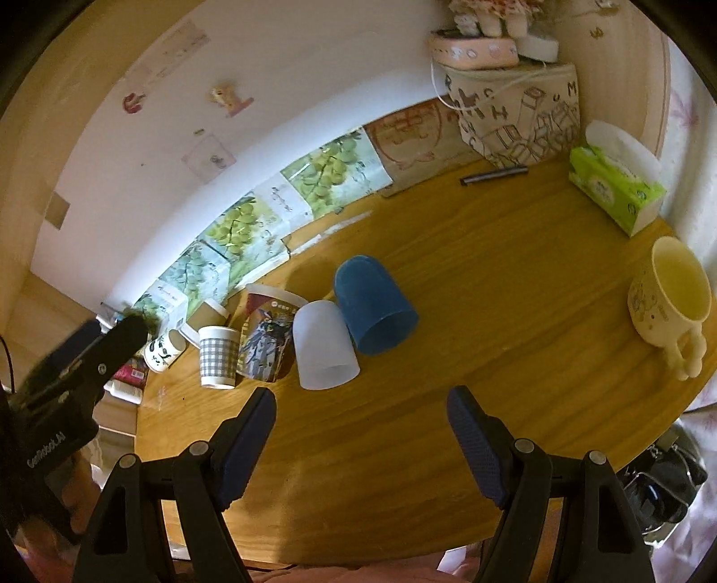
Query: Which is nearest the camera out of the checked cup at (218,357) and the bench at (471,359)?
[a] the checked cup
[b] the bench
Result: [b]
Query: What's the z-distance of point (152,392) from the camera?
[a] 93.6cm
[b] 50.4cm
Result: [b]
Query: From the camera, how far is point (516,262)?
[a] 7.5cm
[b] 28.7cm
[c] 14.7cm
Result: [b]
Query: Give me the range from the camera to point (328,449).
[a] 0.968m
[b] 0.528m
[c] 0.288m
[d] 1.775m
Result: [c]
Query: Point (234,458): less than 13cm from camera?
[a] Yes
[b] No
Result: [a]
